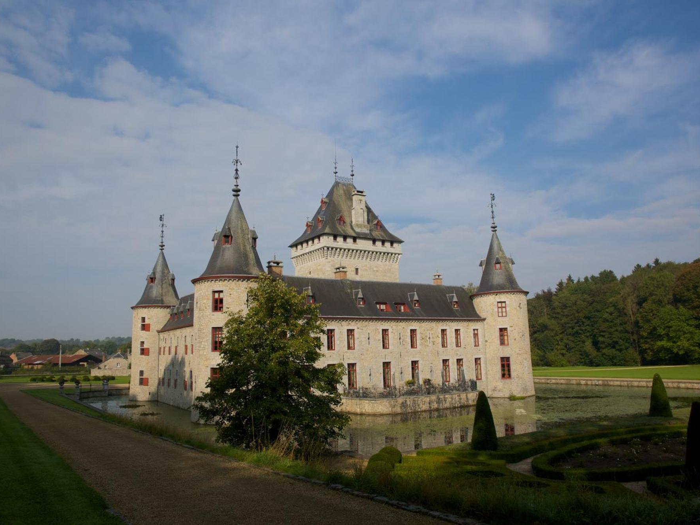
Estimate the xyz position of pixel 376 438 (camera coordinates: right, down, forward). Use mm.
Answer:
(1154, 7733, 22756)

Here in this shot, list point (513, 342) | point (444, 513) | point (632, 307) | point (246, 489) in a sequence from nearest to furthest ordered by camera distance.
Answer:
point (444, 513), point (246, 489), point (513, 342), point (632, 307)

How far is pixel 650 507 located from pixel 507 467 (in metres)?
7.85

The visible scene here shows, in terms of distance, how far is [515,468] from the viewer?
50.3 ft

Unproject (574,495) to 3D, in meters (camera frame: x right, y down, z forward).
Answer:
(3.64, 3.79, 8.46)

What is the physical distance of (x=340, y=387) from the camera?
33.2 metres

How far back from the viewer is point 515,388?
125 ft

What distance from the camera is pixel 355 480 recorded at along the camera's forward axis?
10.2m

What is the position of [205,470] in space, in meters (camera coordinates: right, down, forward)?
(-3.31, 4.76, 11.75)

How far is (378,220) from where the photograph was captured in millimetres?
47679

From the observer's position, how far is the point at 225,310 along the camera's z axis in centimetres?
2877

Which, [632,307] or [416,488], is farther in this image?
[632,307]

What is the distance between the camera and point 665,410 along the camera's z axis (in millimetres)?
23247

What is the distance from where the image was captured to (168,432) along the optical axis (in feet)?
55.6

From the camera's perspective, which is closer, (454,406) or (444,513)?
(444,513)

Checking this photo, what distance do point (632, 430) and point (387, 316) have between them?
1824cm

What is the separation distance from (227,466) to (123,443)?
17.0 ft

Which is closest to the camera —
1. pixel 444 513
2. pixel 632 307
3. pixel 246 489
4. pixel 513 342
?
pixel 444 513

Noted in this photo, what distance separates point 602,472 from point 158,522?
10.8m

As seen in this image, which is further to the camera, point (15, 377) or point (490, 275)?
point (15, 377)

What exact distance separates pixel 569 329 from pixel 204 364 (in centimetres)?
6349

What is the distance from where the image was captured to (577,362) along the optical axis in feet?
243

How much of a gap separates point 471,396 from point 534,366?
49.2m
